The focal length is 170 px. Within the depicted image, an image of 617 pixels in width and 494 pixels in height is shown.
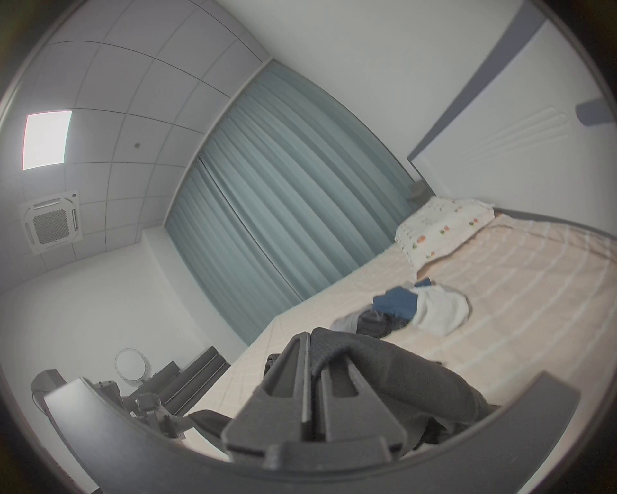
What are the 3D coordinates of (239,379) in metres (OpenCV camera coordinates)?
(-0.438, 0.839, 0.849)

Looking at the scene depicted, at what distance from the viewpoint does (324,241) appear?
1.707m

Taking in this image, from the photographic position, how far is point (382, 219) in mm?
1481

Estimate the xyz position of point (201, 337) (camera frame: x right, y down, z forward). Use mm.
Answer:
(-1768, 1493, 2271)

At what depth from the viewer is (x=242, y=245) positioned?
2.052m

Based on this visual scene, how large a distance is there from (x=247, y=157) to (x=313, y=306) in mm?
1764

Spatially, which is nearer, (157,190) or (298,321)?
(298,321)

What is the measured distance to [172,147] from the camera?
1588 mm

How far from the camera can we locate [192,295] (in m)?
2.426

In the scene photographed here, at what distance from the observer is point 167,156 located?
1634 mm

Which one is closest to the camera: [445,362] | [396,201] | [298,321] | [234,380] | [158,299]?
[445,362]

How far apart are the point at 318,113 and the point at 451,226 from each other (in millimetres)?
1595

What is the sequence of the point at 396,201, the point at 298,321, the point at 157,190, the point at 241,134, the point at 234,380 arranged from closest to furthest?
1. the point at 234,380
2. the point at 298,321
3. the point at 396,201
4. the point at 241,134
5. the point at 157,190

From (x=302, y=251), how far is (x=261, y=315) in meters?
1.208

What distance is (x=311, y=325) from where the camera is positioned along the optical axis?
0.967m

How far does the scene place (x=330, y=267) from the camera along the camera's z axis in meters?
1.753

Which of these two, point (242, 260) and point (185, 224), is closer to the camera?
point (242, 260)

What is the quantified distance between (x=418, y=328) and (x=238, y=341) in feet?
9.929

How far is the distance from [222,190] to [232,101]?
47.39 inches

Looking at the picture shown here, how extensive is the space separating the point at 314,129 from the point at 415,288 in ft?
5.507

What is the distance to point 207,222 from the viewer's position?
218.1 cm

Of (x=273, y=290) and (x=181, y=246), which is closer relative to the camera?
(x=273, y=290)

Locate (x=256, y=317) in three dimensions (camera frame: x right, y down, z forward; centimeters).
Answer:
(-76.0, 104.4, 230.4)
